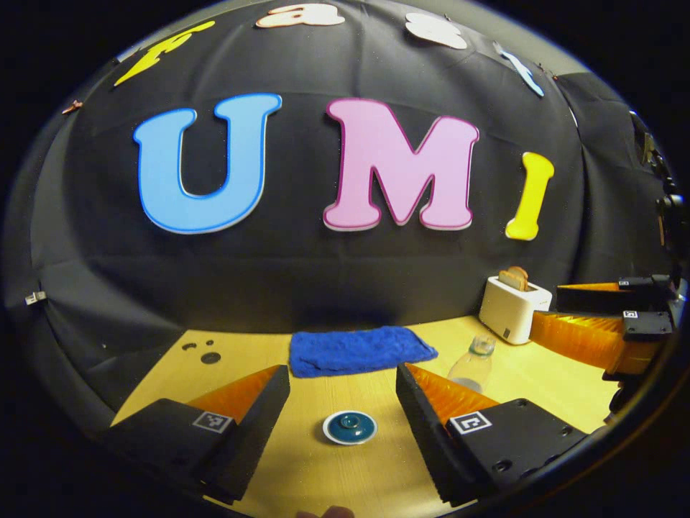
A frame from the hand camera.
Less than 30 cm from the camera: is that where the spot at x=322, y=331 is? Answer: no
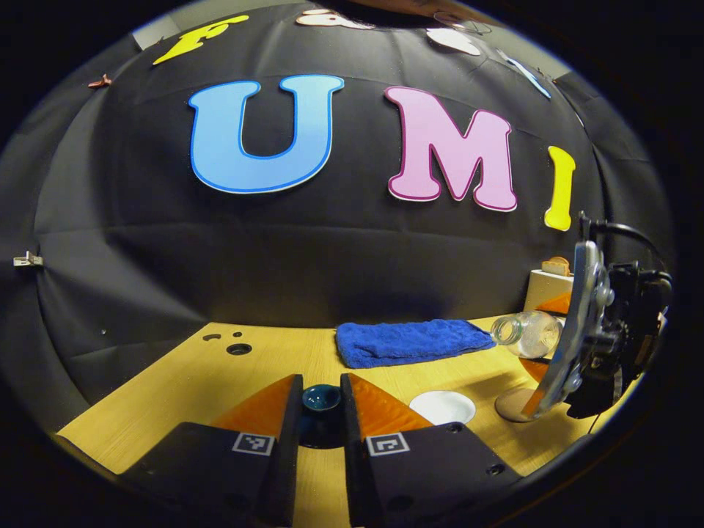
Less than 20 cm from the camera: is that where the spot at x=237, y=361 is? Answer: no
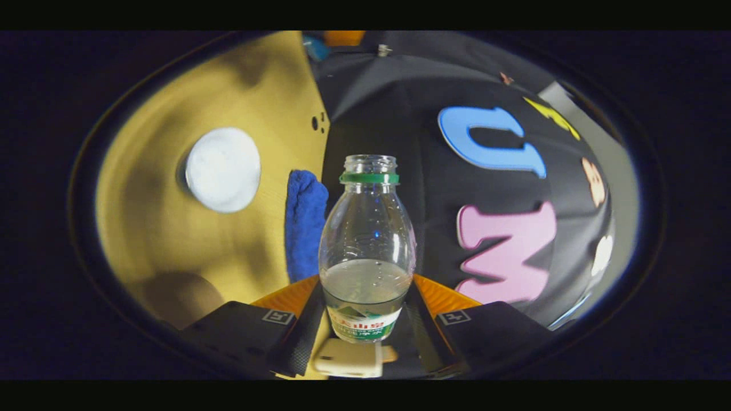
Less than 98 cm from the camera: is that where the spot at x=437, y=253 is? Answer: yes
